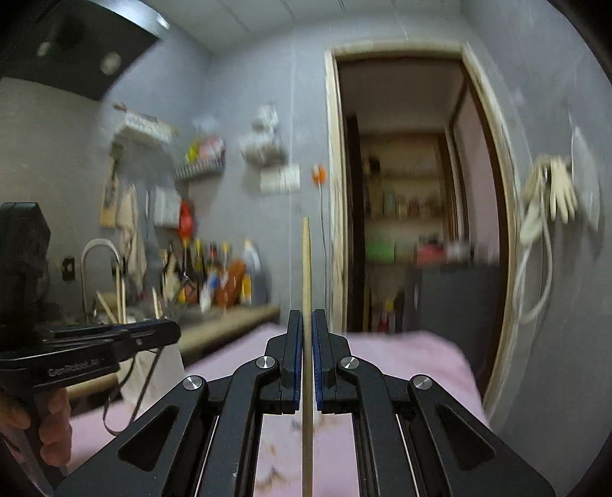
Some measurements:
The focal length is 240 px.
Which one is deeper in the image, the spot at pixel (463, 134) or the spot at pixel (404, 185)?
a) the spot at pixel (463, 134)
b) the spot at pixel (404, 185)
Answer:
b)
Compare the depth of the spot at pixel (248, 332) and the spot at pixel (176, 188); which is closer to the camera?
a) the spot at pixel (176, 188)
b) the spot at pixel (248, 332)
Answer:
b)
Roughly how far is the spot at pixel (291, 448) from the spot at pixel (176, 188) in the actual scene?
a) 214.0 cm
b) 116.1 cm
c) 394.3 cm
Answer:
b)
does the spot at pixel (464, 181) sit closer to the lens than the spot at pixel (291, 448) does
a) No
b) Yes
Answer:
a)
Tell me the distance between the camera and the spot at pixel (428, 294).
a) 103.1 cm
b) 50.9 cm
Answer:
a)
